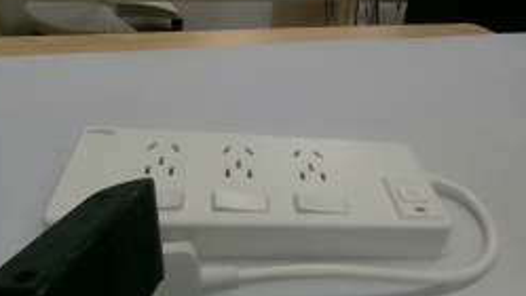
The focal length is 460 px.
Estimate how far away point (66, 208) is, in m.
0.222
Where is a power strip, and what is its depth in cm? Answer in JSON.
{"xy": [263, 195], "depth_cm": 25.2}
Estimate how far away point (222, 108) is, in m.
0.373
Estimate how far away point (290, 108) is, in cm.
39.2
